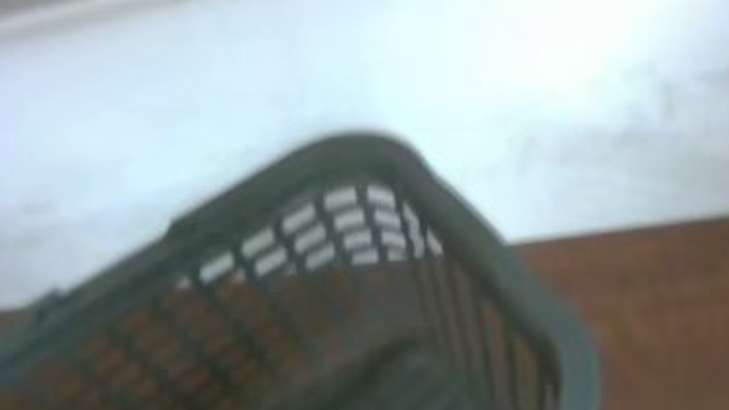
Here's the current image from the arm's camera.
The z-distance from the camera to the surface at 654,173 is 24.2 inches.
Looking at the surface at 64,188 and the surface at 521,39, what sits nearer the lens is the surface at 521,39.
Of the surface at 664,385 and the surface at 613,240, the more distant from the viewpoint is the surface at 613,240.
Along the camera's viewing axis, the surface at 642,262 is 25.2 inches out.
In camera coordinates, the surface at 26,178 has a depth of 27.7 inches.
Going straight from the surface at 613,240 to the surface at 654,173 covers 3.6 inches.
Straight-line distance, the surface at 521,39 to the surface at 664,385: 13.2 inches.
